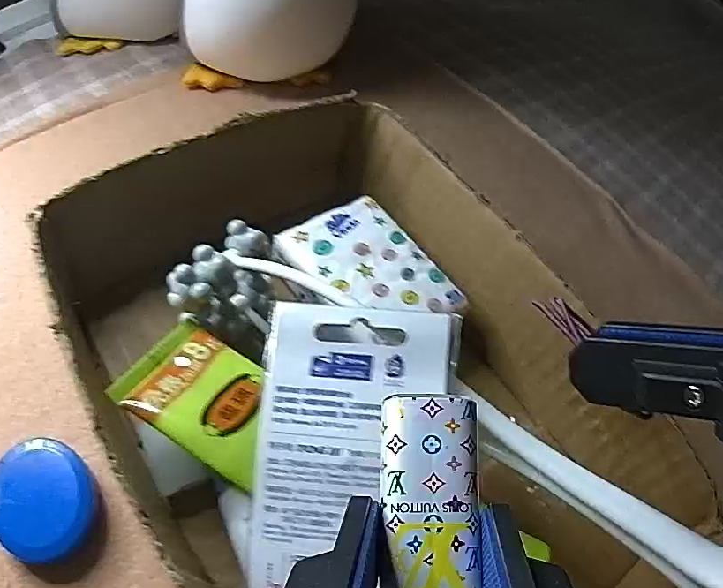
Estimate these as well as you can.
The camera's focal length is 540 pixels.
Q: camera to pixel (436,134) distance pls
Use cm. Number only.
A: 36.0
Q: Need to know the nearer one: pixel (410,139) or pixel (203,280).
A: pixel (203,280)
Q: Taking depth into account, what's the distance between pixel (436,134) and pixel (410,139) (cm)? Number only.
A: 12.1
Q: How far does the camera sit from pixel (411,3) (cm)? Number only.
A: 51.1
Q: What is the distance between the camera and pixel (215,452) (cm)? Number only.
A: 16.3
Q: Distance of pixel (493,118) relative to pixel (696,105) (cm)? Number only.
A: 35.1
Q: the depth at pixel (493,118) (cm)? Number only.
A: 38.8
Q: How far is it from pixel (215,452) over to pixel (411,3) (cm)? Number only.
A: 50.5
